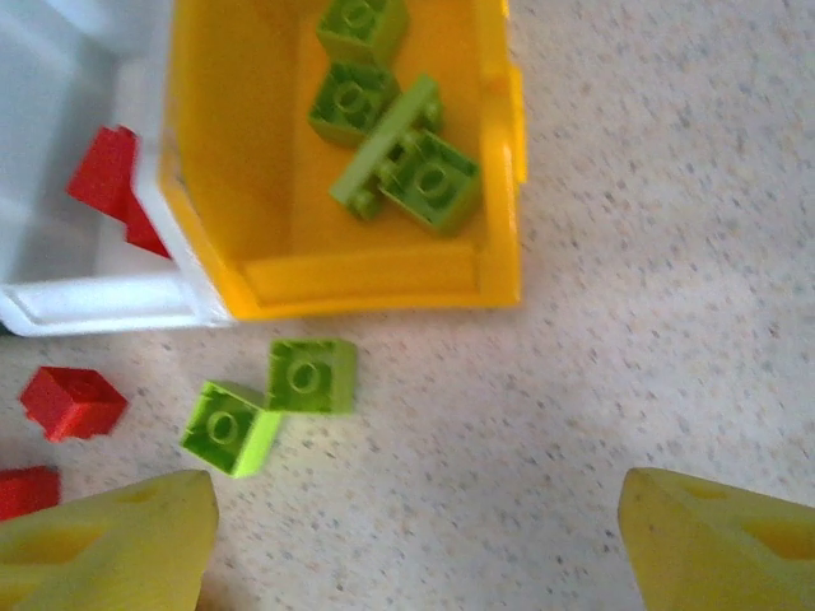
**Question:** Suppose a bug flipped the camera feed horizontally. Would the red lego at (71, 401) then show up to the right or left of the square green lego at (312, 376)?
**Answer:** right

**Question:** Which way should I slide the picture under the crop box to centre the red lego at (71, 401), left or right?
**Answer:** right

